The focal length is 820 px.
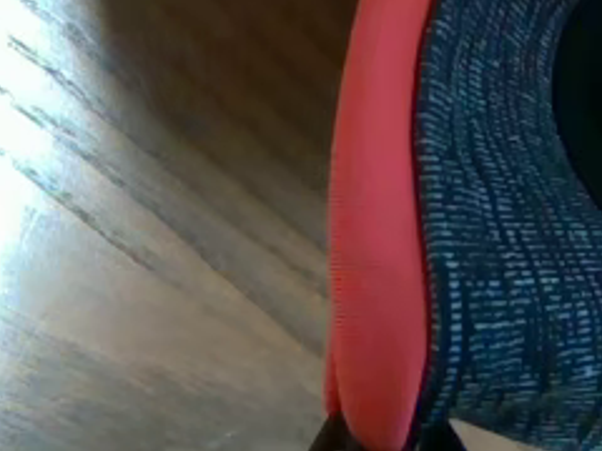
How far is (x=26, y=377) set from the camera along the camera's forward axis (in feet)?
0.496

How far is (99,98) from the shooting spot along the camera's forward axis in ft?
0.426

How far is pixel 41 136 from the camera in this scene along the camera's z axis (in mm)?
131

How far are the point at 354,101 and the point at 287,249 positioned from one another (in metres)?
0.067

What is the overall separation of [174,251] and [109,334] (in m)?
0.020

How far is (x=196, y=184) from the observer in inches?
5.50

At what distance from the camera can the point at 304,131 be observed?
0.139 m

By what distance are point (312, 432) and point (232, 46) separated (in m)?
0.084

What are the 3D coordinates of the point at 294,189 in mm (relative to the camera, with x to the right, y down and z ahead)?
(-1, -7, 144)

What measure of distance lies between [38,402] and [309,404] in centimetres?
5.1

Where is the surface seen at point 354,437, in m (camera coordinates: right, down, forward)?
(0.006, 0.021, 0.084)

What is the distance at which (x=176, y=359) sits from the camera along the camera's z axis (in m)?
0.156

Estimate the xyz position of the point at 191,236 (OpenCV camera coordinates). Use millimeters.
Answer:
(-18, 2, 144)

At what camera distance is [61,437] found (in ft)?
0.522

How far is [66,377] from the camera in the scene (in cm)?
15.3

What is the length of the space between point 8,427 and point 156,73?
72 mm

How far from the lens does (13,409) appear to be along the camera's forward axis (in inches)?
6.06
